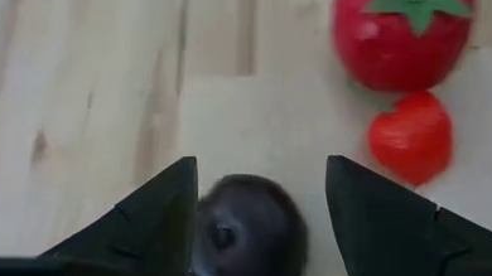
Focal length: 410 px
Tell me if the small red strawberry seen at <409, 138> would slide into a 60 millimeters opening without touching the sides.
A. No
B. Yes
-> B
